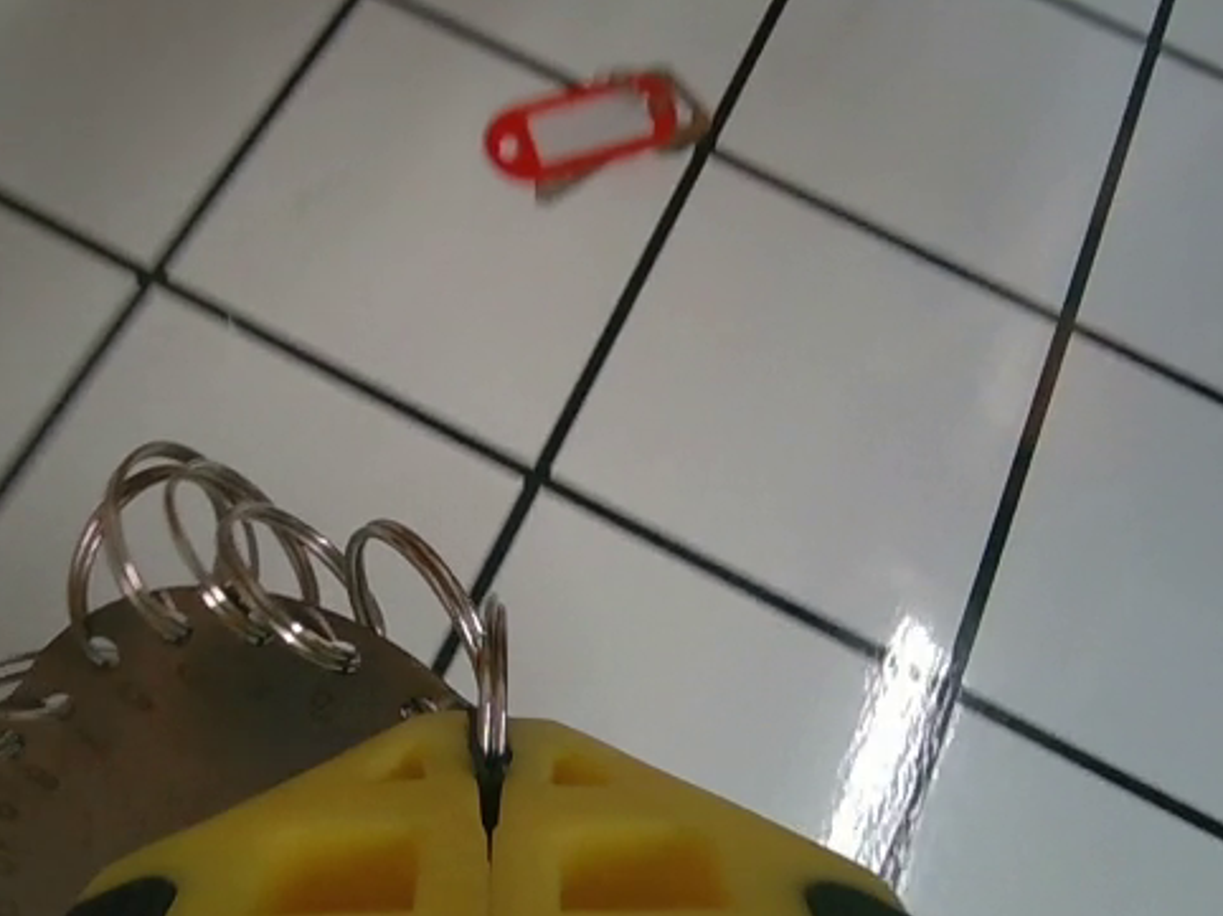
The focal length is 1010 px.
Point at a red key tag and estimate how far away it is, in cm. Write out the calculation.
Pixel: (549, 143)
Endpoints: (495, 166), (687, 92)
Span in pixels = sqrt((687 - 495)**2 + (166 - 92)**2) = 206 px
Actual span ~ 5.5 cm
Distance from the camera = focal length * actual span / span in pixels = 1010 * 5.5 / 206 = 27.0 cm
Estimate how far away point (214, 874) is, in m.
0.065
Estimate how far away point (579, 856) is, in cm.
7.1
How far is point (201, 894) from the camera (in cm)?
6.3
